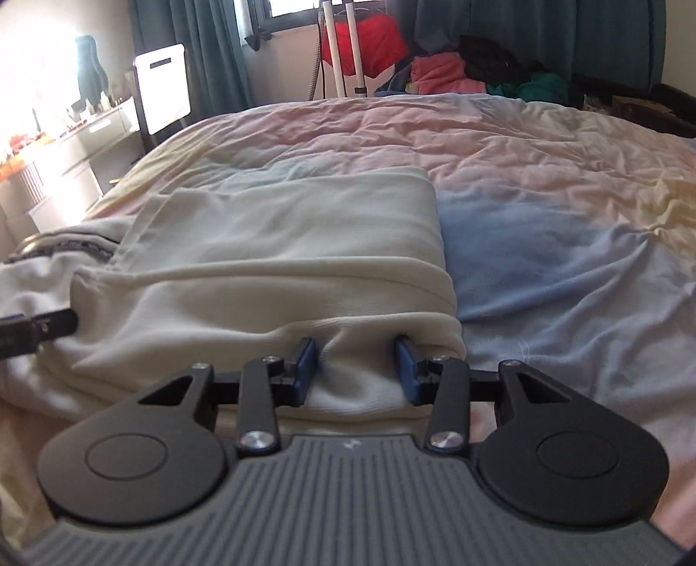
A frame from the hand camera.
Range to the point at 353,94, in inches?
43.7 inches
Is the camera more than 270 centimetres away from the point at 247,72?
no
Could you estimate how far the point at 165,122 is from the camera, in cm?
109.2 centimetres
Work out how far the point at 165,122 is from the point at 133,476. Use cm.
145.5 centimetres
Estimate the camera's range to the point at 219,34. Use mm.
1229 millimetres
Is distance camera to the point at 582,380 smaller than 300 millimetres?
yes
